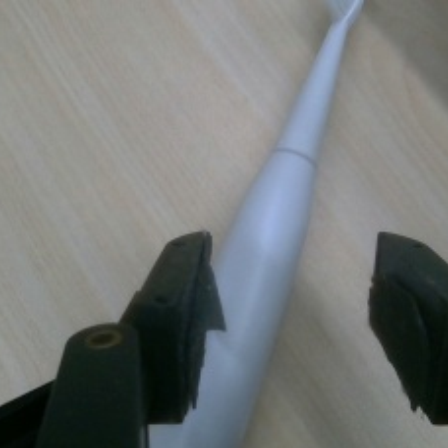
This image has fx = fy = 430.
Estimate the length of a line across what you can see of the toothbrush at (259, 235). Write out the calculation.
Real span ~ 2.4 cm
Edge pixels: (232, 225), (300, 250)
Apparent span = sqrt((300 - 232)**2 + (250 - 225)**2) = 72 px
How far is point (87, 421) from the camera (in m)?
0.050
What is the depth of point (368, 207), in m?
0.150
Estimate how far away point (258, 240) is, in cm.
13.6
